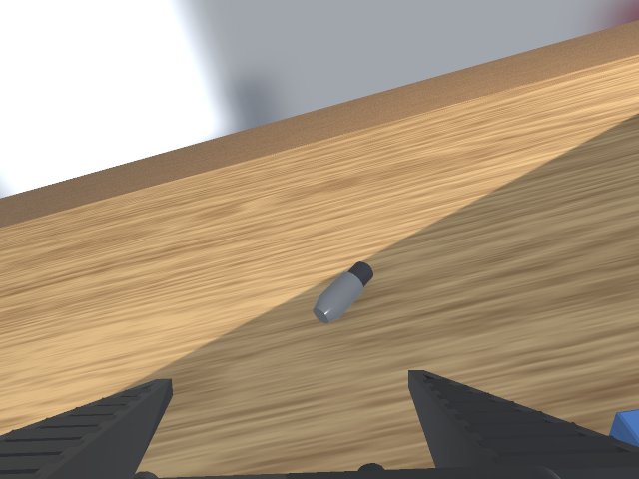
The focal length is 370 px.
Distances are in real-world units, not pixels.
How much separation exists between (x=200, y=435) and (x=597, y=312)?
18.3 centimetres

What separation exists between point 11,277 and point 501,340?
419mm

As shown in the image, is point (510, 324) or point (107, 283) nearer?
point (510, 324)

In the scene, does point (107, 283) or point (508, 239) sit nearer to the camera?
point (508, 239)

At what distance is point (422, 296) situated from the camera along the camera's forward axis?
0.642ft

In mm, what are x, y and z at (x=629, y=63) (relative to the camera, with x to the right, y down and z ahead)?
(345, -196, 407)

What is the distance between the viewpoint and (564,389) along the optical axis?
13.8 centimetres

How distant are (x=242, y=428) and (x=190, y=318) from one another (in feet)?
0.301

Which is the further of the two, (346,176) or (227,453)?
(346,176)

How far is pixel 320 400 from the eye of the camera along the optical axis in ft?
0.525

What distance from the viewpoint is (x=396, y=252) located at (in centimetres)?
23.2

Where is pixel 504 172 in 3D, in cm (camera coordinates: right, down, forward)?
(14.2, -5.2, 28.1)

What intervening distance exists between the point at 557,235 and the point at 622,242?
0.029m

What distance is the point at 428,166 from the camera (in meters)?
0.322

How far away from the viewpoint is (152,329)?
230 millimetres

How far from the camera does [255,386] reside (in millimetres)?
175

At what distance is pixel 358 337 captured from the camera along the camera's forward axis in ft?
0.603

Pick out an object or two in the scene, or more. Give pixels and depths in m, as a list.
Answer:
- plug (342,292): 0.193 m
